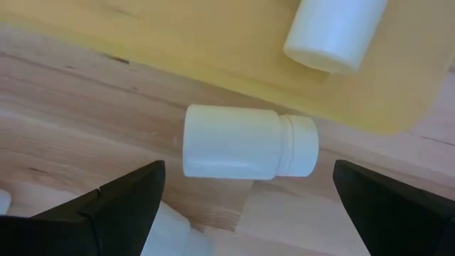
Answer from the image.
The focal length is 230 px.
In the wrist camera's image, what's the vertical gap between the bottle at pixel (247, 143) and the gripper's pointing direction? 0.9 centimeters up.
